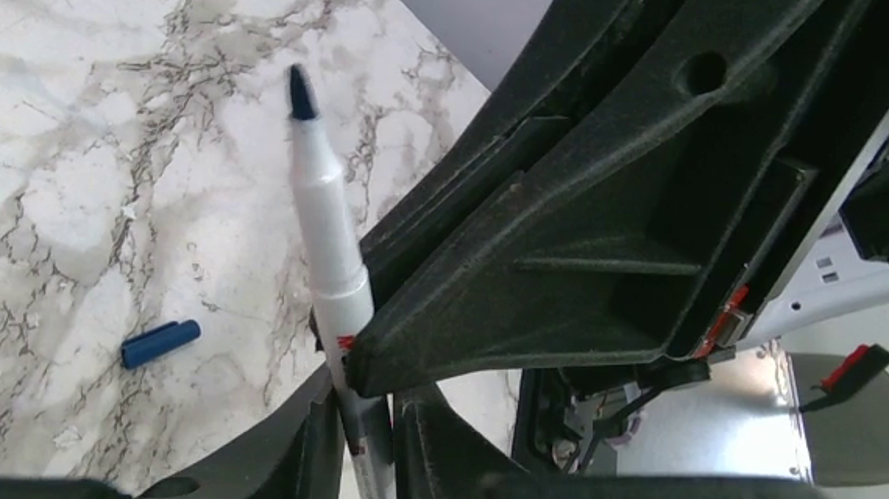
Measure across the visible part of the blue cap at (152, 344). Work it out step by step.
Physical span ≈ 4.2 cm
Opposite edges: (120, 357), (200, 325)
Span in pixels = sqrt((200 - 120)^2 + (357 - 325)^2) = 86 px
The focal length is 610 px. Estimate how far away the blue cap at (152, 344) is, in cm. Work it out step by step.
Depth = focal length * physical span / span in pixels = 610 * 4.2 / 86 = 29.8 cm
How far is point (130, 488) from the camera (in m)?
0.277
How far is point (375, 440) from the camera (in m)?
0.128
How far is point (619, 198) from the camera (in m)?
0.125
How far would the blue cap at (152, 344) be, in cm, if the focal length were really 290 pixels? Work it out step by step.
Depth = focal length * physical span / span in pixels = 290 * 4.2 / 86 = 14.2 cm
